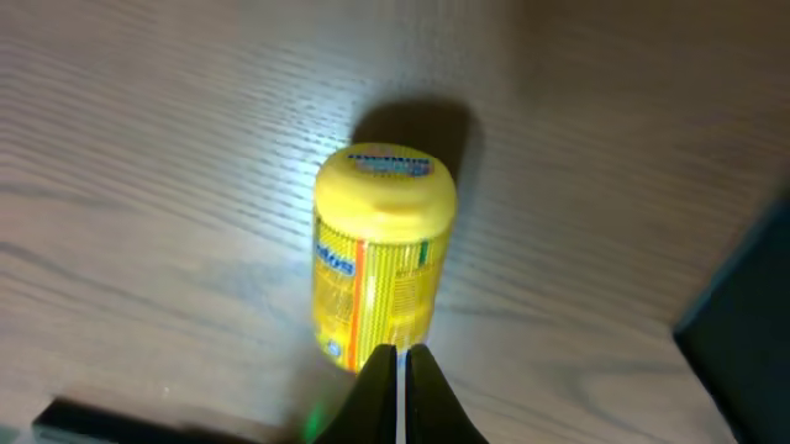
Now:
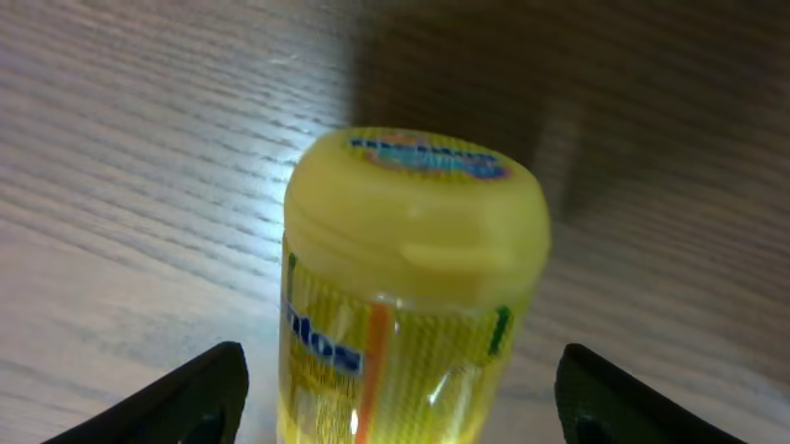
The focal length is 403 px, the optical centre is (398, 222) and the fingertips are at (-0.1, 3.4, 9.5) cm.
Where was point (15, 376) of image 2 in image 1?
[137, 305]
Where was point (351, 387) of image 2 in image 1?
[349, 283]
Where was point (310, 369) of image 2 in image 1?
[328, 276]
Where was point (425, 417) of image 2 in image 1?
[385, 299]
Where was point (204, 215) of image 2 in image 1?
[260, 194]
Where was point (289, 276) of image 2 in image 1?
[317, 228]
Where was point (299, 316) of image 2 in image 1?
[322, 247]
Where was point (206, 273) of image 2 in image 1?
[262, 232]
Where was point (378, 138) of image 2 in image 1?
[363, 153]
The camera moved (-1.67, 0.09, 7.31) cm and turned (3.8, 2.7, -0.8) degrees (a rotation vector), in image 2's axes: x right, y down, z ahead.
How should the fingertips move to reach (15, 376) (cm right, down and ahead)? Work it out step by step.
In image 1: (137, 305)
Lens distortion: small
Corrected for the turn = (137, 305) rotated by (-3.8, -2.7, 0.8) degrees = (103, 333)
Shift in x = 103 - 15 = 88 px
Pixels from centre = 103 - 398 = -295 px
Depth = (focal length × move right - pixels from centre × move ahead) / shift = (403 × (-1.67) - (-295) × 7.31) / 88 = (-673.01 - (-2156.45)) / 88 = 1483.44 / 88 = 16.9 cm
Right of the camera ≈ -16.3 cm
Down from the camera ≈ 6.6 cm
From the fingertips = (right, down, depth) - fingertips = (-16.3, 6.6, 16.9) - (-0.1, 3.4, 9.5) = (-16.2, 3.2, 7.4) cm
Between the fingers? no
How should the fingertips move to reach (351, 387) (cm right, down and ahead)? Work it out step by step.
In image 1: (349, 283)
Lens distortion: small
Corrected for the turn = (349, 283) rotated by (-3.8, -2.7, 0.8) degrees = (328, 310)
Shift in y = 310 - 387 = -77 px
Pixels from centre = 310 - 222 = 88 px
Depth = (focal length × move down - pixels from centre × move ahead) / shift = (403 × 0.09 - 88 × 7.31) / (-77) = (36.27 - 643.28) / (-77) = -607.01 / (-77) = 7.9 cm
Right of the camera = (x - centre x) × depth / focal length = (351 - 398) × 7.9 / 403 = -0.9 cm
Down from the camera = (y - centre y) × depth / focal length = (387 - 222) × 7.9 / 403 = 3.2 cm
From the fingertips = (right, down, depth) - fingertips = (-0.9, 3.2, 7.9) - (-0.1, 3.4, 9.5) = (-0.8, -0.2, -1.6) cm
Between the fingers? yes
